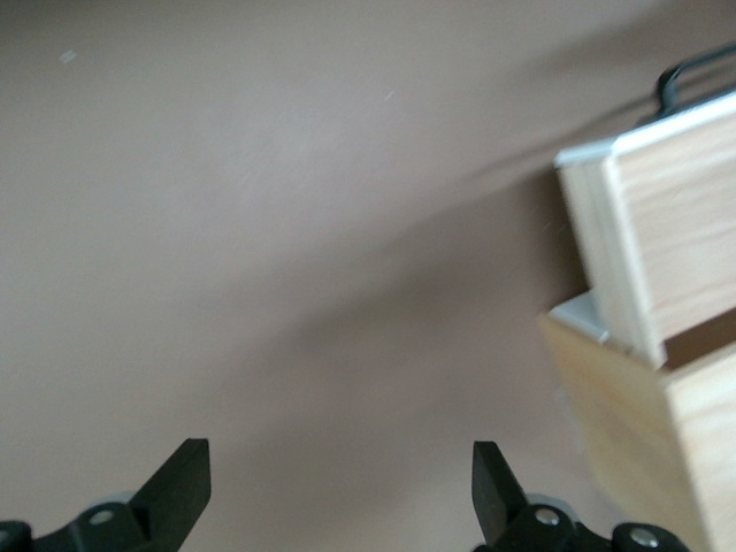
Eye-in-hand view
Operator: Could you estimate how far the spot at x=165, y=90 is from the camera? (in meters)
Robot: Roughly 0.426 m from the viewpoint.
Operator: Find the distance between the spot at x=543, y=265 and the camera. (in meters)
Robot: It's 0.513 m away.
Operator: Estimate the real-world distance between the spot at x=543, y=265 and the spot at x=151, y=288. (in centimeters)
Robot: approx 43.1 cm
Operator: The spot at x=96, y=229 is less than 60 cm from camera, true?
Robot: Yes.
